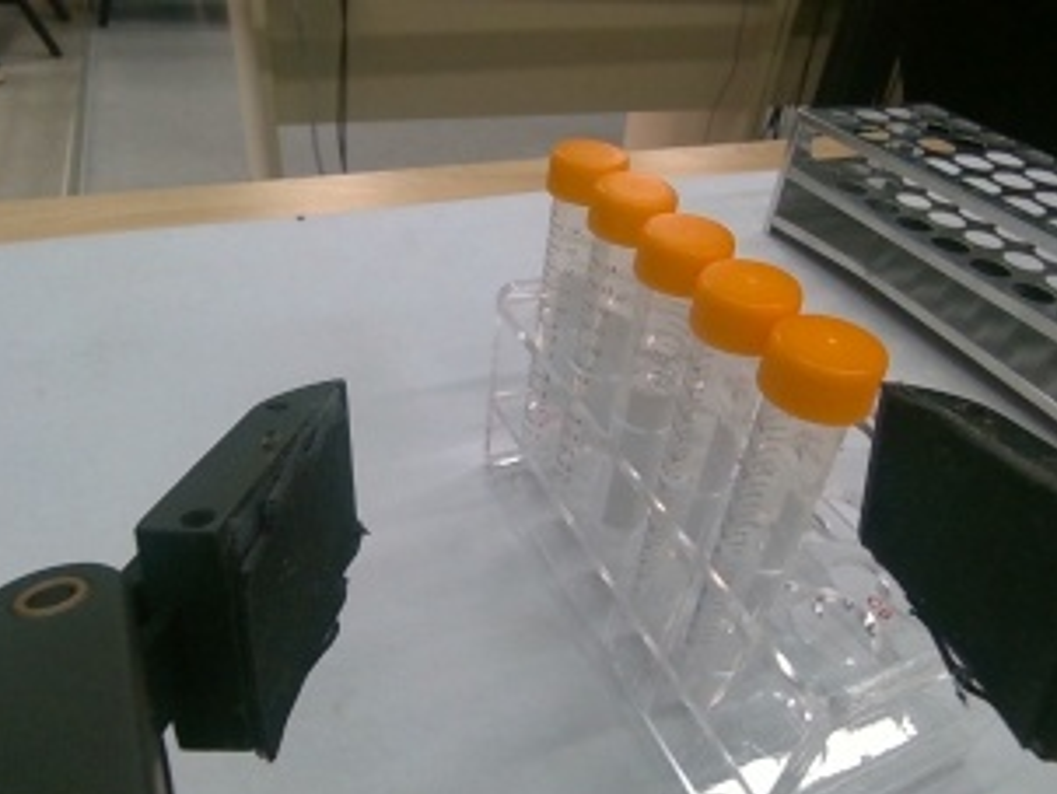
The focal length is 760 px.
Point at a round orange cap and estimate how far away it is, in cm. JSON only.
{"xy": [684, 239], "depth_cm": 16.3}
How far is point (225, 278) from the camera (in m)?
0.362
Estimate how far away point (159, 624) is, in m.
0.066
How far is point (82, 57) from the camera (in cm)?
282.3
